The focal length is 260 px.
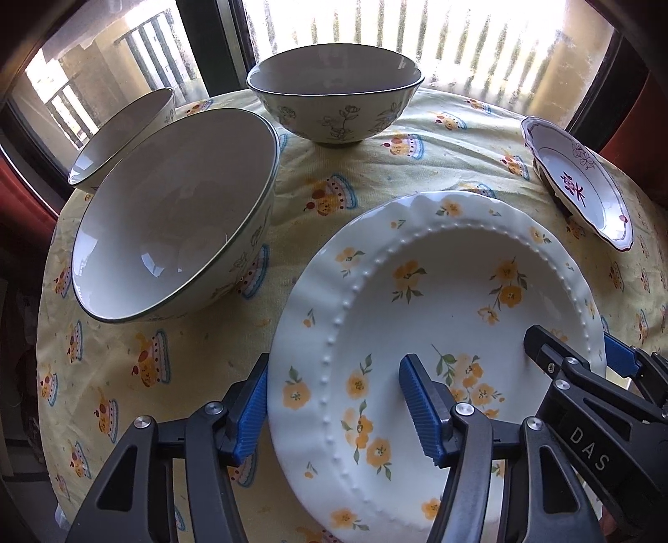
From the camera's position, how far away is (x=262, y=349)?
0.436 feet

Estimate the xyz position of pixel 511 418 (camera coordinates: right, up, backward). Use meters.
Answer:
(0.103, -0.074, -0.111)

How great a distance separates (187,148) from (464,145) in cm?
22.1

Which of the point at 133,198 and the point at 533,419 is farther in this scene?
the point at 133,198

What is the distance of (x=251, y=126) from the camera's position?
0.341ft

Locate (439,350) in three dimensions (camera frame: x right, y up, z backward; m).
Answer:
(0.054, -0.031, -0.126)

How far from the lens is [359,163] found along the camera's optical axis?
176mm

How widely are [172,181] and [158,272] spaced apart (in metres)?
0.057

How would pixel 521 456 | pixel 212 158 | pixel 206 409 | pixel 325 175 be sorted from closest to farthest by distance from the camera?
pixel 521 456 < pixel 206 409 < pixel 212 158 < pixel 325 175

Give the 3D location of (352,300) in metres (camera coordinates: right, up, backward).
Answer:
(0.007, -0.004, -0.110)

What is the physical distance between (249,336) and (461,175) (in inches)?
7.57

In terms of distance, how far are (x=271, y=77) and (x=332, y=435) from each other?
0.234 m

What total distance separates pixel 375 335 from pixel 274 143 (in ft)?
0.323

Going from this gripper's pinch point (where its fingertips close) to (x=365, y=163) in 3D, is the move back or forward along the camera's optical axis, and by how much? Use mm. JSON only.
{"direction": "forward", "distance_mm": 45}

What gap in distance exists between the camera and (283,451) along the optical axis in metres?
0.085

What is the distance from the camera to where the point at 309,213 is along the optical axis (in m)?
0.161

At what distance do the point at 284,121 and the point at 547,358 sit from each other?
21.0cm

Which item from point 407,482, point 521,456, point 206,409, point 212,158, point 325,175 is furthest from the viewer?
point 325,175

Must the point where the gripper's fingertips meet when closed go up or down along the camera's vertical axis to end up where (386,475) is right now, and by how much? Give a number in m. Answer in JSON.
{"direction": "down", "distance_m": 0.052}

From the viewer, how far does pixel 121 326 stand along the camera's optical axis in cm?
13.9

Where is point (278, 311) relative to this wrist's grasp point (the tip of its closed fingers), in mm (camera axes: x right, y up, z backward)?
(-32, 24, -10)

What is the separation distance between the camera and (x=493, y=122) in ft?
0.662

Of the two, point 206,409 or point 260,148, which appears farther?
point 260,148

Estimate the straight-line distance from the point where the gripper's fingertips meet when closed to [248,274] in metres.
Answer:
0.072

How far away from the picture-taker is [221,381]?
0.127m

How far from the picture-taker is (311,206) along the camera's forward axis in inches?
6.41

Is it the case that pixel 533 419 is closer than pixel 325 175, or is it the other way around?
pixel 533 419
